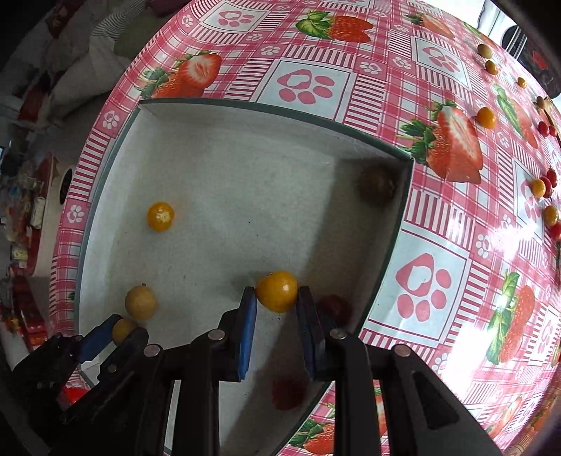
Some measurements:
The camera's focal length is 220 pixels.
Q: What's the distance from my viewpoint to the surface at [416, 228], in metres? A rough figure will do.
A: 0.12 metres
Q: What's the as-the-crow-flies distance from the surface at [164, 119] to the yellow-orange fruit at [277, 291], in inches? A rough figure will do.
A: 7 inches
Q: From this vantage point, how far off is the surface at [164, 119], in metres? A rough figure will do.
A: 0.15 metres
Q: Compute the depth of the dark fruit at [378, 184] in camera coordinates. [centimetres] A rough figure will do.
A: 11 centimetres
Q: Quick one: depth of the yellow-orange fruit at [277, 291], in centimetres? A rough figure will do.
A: 11 centimetres
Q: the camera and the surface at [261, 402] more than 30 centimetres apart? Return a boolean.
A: False
